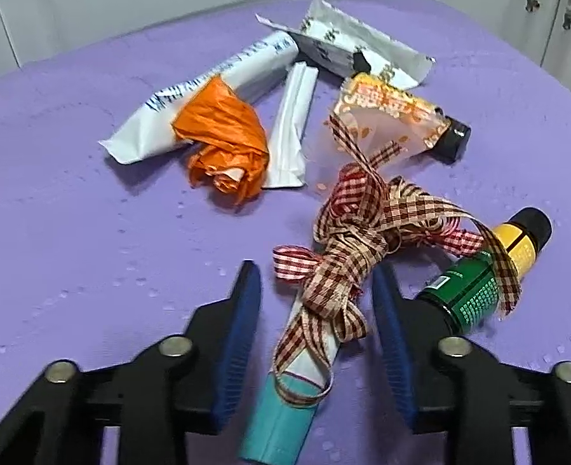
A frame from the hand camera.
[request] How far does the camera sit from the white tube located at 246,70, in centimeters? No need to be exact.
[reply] 21 centimeters
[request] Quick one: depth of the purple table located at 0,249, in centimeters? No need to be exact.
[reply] 17 centimeters
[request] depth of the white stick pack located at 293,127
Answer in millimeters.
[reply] 200 millimeters
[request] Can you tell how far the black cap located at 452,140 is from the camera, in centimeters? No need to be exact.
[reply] 18 centimeters
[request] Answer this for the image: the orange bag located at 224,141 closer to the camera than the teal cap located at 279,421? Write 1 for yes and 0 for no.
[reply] 0
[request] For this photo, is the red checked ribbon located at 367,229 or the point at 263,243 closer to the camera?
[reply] the red checked ribbon located at 367,229
